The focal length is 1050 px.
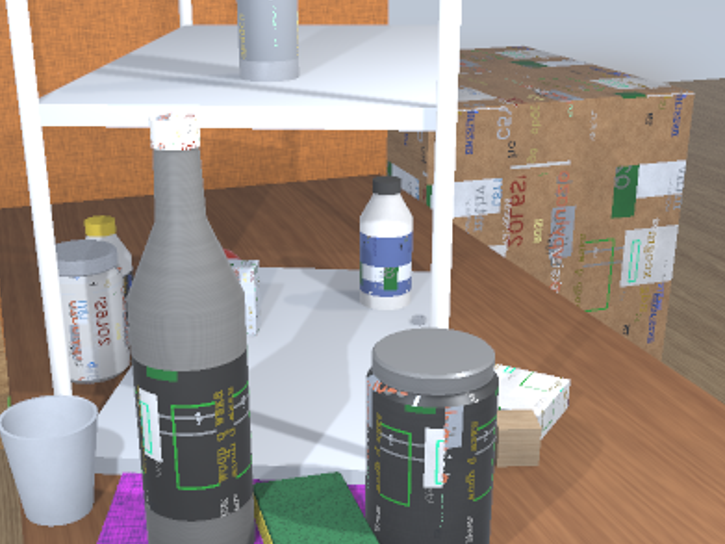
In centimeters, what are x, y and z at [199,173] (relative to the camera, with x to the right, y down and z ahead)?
(-10.0, -6.0, 64.6)

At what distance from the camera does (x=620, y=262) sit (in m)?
1.920

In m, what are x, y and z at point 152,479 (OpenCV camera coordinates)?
(-0.139, 0.138, 0.690)

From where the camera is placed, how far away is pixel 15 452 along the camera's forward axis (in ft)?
2.402

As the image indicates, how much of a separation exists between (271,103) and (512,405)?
33.4 cm

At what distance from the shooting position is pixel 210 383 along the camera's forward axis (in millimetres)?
661

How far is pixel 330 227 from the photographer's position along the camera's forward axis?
1.461 metres

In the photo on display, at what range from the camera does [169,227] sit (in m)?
0.646

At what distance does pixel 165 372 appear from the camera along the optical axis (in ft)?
2.149

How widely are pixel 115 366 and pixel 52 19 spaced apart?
2.310 ft

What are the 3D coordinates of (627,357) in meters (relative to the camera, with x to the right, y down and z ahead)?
(0.261, 0.085, 1.051)

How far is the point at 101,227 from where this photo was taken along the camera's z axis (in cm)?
103.6

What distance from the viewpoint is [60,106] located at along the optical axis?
733mm

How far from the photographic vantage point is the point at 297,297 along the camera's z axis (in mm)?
1160
